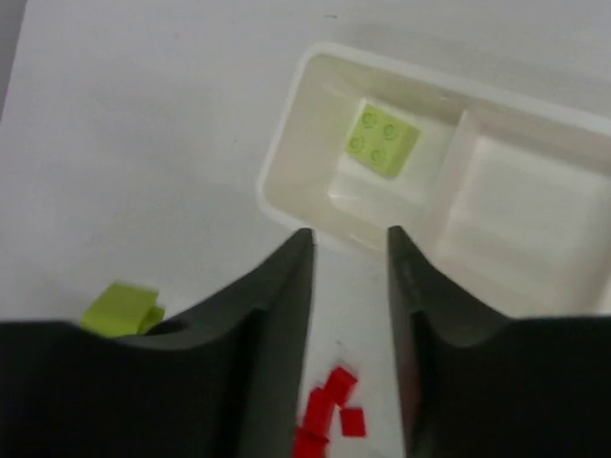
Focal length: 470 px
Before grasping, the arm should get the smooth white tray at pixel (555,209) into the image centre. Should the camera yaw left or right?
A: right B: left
A
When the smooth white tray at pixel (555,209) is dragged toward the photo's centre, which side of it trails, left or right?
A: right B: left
A
